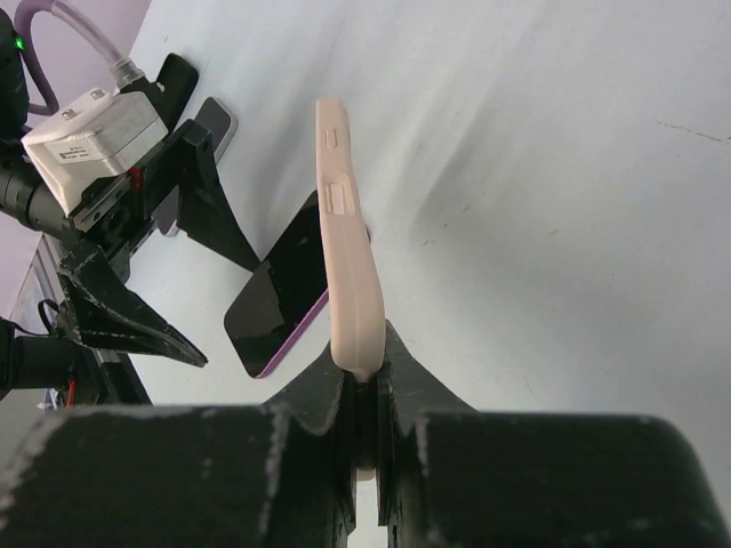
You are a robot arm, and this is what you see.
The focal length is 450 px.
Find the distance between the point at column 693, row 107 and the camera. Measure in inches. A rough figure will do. about 8 inches
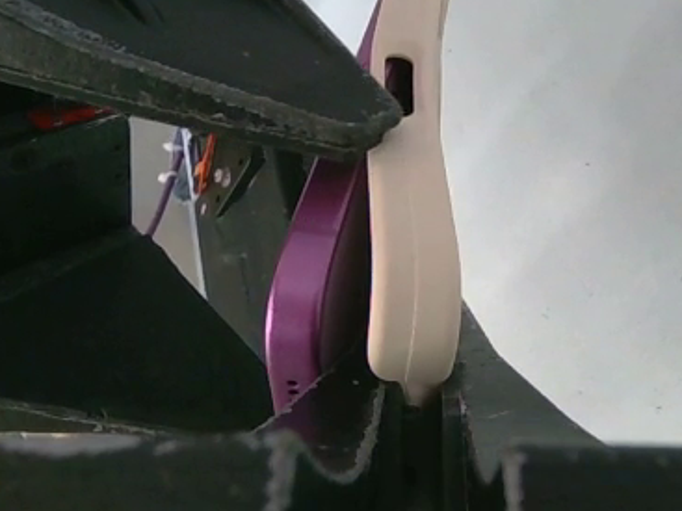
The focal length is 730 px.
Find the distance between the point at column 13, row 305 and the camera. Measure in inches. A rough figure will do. about 7 inches
